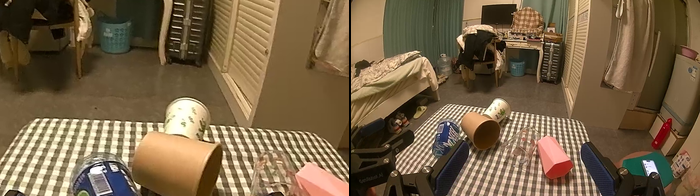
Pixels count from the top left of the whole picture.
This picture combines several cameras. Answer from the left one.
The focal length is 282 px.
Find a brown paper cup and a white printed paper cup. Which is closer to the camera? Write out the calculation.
Brown paper cup: at (178, 175), depth: about 29.7 cm
White printed paper cup: at (186, 118), depth: about 40.0 cm
Comparison: 29.7 < 40.0
Answer: brown paper cup
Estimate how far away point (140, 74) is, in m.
2.089
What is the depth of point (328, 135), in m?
1.302
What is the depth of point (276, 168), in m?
0.383
